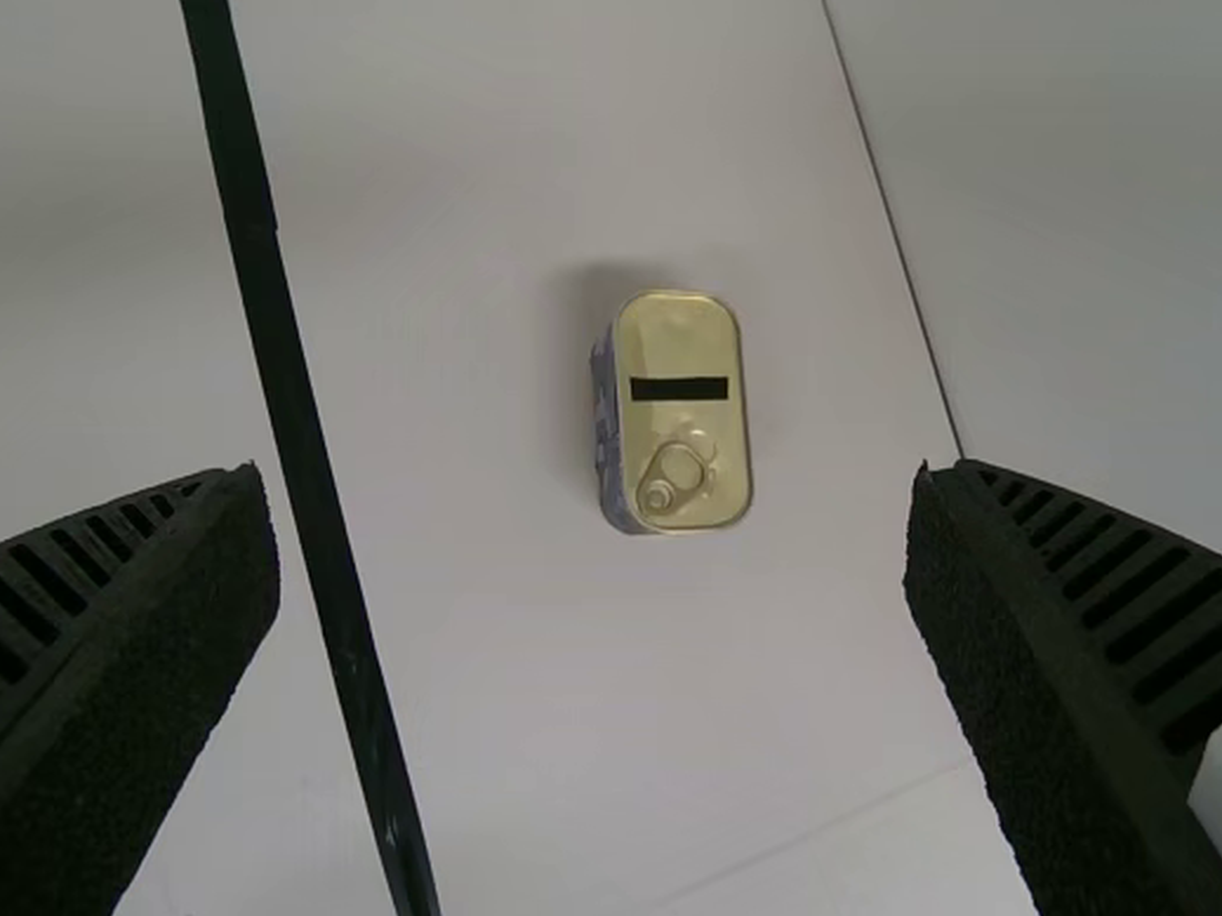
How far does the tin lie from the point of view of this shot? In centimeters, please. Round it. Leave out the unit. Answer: 38
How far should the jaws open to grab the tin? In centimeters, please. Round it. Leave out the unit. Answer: 6
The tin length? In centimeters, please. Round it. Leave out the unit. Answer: 10
